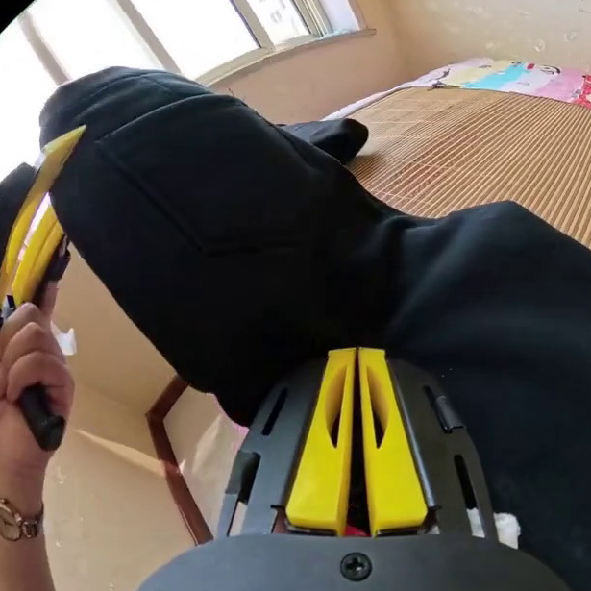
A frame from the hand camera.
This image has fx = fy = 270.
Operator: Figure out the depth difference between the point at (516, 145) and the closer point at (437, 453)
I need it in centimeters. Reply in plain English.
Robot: 22.1 cm, approximately.
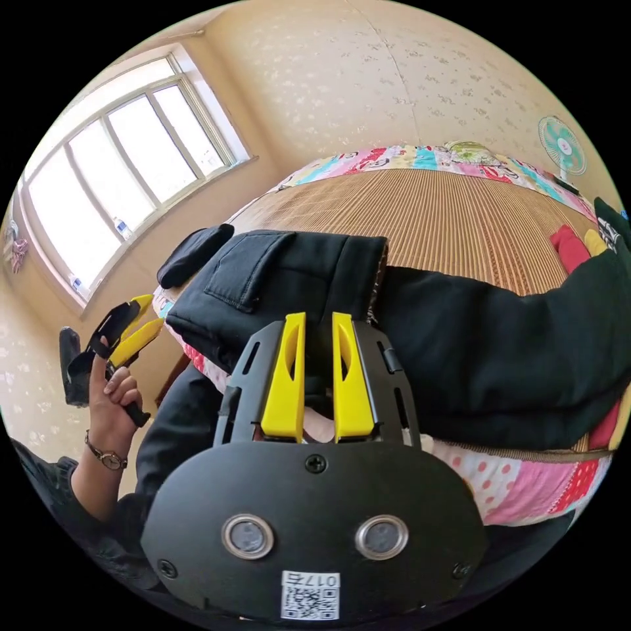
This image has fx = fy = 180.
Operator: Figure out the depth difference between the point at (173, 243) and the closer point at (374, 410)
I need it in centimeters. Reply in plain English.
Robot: 94.8 cm, approximately.
